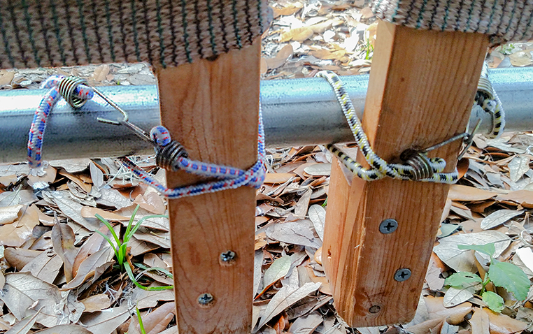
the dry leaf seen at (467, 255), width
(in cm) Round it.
About 3 cm.
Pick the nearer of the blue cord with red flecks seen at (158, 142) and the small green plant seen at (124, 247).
The blue cord with red flecks.
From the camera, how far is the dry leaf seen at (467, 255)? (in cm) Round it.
About 48 cm.
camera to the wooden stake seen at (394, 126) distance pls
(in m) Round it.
About 0.34 m.
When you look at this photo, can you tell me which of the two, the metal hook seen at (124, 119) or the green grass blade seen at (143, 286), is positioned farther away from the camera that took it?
The green grass blade.
